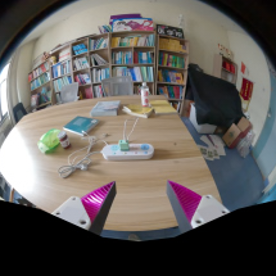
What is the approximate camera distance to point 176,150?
52.1cm

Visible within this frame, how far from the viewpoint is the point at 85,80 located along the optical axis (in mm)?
1796

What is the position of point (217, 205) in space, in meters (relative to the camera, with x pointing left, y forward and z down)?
(-0.073, 0.067, 0.062)

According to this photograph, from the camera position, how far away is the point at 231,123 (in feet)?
4.996

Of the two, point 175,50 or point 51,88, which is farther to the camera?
point 51,88

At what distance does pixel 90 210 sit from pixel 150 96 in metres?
1.179

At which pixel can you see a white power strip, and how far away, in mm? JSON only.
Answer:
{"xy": [128, 152], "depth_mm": 477}

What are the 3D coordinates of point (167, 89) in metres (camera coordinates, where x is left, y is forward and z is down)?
(-0.578, 2.013, -0.962)

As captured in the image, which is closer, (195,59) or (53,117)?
(53,117)

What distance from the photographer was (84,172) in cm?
42.1

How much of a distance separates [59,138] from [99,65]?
179.6cm

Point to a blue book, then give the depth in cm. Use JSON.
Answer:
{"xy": [81, 125], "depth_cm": 67.8}

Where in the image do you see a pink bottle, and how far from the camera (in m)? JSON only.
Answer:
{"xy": [144, 95], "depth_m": 0.817}

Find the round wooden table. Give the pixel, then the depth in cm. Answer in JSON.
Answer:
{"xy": [149, 176], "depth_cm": 41.4}

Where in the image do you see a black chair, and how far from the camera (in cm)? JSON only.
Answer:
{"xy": [216, 99], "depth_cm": 159.9}

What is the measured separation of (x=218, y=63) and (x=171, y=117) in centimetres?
231.2

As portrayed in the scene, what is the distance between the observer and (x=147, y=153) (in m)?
0.473

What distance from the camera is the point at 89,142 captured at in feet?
1.864

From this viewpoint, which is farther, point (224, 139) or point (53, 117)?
point (224, 139)

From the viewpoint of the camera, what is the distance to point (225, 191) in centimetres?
92.8

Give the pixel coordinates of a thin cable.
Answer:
(80, 162)

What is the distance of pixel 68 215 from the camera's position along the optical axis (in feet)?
0.203

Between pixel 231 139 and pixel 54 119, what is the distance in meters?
2.460
